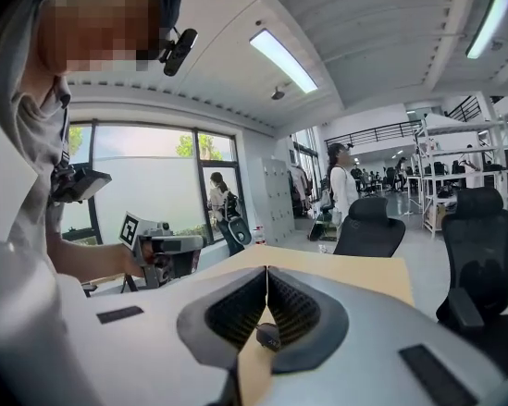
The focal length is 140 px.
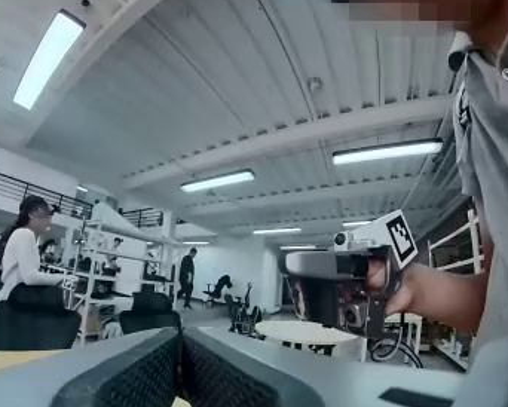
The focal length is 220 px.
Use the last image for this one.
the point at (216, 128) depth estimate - 8.6 feet.
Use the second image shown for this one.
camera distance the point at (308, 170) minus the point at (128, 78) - 6.4 feet.
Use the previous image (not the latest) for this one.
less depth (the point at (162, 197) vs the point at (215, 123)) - The point at (162, 197).
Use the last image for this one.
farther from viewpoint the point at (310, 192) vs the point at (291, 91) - The point at (310, 192).
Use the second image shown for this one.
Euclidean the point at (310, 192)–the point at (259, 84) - 8.8 feet.
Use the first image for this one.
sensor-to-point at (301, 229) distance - 11.2 feet.
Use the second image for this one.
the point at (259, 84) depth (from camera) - 6.7 feet.
